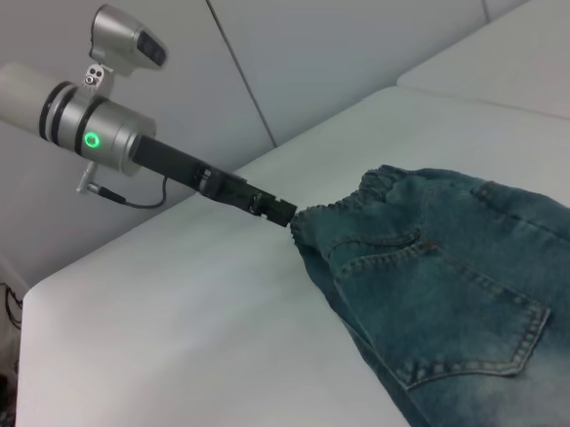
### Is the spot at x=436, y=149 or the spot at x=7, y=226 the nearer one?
The spot at x=436, y=149

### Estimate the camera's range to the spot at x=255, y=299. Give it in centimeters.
53.7 centimetres

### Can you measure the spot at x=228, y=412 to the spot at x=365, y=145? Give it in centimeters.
40.7 centimetres

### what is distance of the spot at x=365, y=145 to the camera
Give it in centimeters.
73.2 centimetres

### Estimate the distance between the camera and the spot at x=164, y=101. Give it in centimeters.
77.7 centimetres

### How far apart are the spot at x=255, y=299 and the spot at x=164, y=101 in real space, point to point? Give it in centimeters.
35.4 centimetres

